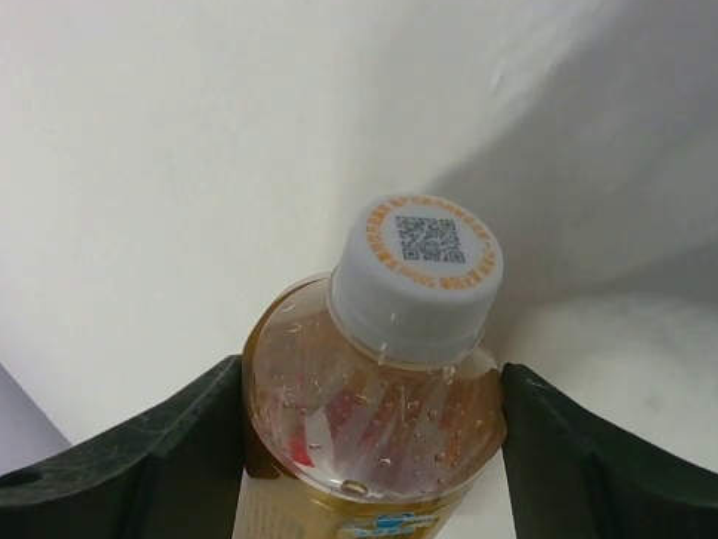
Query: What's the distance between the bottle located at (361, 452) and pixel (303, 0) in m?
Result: I'd say 0.119 metres.
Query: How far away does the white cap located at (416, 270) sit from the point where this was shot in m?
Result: Close to 0.102 metres.
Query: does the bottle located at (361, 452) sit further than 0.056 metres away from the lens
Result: yes
